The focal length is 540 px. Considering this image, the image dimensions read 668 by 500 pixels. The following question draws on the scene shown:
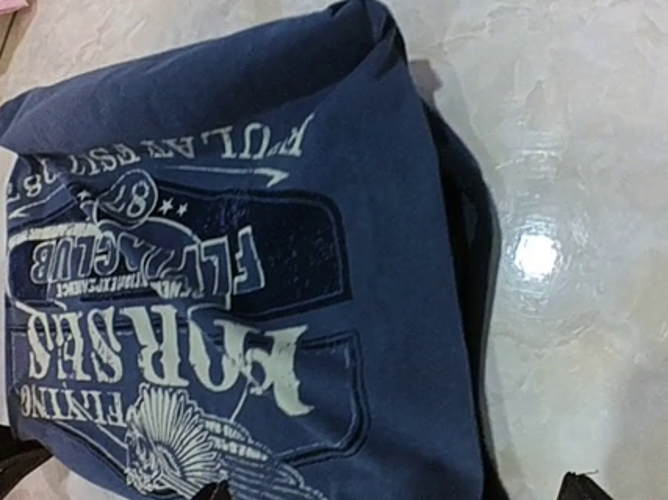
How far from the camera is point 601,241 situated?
187mm

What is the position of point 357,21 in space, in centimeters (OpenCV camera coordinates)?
(0.8, -9.0, 19.6)

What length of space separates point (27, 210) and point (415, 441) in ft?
0.888

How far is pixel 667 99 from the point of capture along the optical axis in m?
0.180

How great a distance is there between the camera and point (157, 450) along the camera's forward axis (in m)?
0.235

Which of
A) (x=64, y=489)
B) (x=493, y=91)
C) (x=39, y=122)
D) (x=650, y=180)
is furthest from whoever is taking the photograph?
(x=64, y=489)

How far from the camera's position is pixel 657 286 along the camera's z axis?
0.175 meters

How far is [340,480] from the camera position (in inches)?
7.52

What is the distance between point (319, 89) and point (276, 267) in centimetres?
7.6

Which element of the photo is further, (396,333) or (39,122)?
(39,122)

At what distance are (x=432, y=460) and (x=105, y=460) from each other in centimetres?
17.4

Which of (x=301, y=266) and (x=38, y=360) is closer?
(x=301, y=266)

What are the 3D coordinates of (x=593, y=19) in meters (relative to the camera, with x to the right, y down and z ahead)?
(0.111, -0.101, 0.198)

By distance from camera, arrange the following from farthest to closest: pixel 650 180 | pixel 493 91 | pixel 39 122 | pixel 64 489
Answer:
1. pixel 64 489
2. pixel 39 122
3. pixel 493 91
4. pixel 650 180

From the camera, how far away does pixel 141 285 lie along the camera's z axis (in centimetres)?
24.8

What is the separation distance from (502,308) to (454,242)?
0.034 metres

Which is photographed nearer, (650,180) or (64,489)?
(650,180)

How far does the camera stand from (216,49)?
214 millimetres

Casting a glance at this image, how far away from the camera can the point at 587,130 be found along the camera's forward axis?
0.195 metres

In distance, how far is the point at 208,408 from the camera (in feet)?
0.730

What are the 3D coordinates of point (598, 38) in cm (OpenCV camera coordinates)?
(11.1, -9.1, 19.6)

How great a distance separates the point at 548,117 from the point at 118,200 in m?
0.213

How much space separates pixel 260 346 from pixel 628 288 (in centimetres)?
14.6
